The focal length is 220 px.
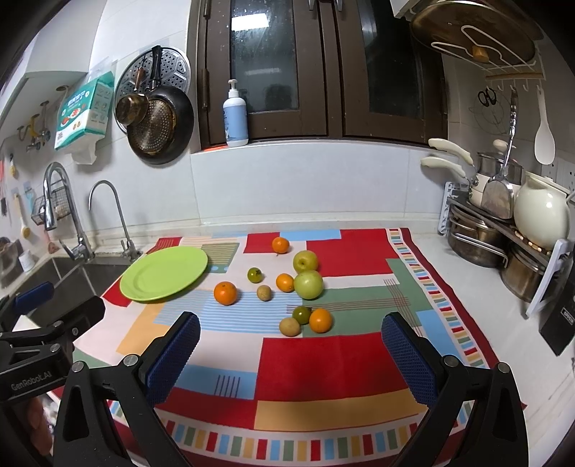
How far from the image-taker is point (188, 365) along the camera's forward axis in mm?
250

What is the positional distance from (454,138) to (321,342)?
0.696 m

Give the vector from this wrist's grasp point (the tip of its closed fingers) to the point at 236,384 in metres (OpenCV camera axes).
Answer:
(-0.068, 0.133, 0.101)

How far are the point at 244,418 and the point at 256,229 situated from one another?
0.478 meters

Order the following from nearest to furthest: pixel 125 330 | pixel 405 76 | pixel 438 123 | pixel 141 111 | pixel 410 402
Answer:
pixel 410 402
pixel 125 330
pixel 141 111
pixel 405 76
pixel 438 123

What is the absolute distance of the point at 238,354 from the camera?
273 mm

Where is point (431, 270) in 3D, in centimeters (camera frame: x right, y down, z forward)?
(31.4, 5.3, 42.0)

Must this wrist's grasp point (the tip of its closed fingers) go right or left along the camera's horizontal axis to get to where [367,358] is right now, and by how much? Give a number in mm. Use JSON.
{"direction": "right", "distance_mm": 101}

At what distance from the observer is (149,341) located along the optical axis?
27.9cm

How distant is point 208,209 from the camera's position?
0.596 m

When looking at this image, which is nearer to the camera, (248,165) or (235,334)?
(235,334)

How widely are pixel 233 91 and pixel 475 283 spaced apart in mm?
750

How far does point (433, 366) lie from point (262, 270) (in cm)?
41.7

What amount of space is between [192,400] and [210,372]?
0.157 feet

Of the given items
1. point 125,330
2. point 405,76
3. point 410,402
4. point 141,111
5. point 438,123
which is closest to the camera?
point 410,402

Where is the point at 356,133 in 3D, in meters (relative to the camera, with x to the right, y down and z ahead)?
(0.186, -0.322, 0.549)

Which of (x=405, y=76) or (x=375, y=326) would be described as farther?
(x=405, y=76)

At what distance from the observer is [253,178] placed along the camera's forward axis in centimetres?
55.5

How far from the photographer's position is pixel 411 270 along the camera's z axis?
1.397ft

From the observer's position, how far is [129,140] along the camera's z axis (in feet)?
1.496

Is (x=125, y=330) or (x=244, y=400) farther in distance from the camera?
(x=125, y=330)

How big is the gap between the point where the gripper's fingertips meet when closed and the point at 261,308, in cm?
24.4

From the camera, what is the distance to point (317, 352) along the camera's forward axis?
0.897 feet

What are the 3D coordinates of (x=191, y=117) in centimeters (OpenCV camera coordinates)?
(-26.0, -33.7, 46.1)

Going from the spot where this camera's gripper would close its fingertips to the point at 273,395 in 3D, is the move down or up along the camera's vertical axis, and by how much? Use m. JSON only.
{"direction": "down", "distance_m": 0.138}

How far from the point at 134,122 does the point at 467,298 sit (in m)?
0.885

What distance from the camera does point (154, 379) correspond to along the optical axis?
0.193 feet
